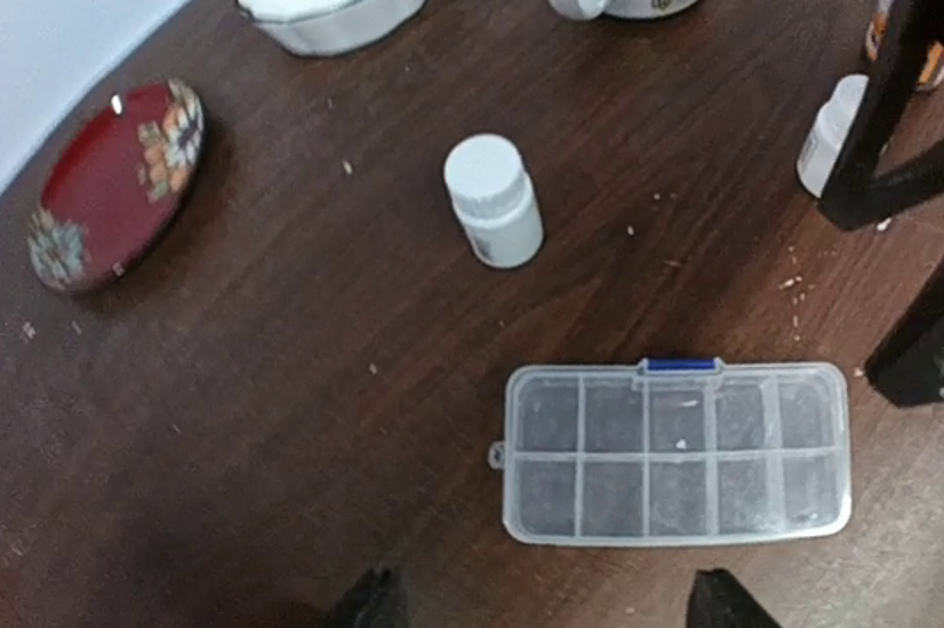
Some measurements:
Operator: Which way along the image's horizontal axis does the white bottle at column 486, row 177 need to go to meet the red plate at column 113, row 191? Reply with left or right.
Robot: left
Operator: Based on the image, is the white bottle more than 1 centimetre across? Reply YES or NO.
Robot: YES.
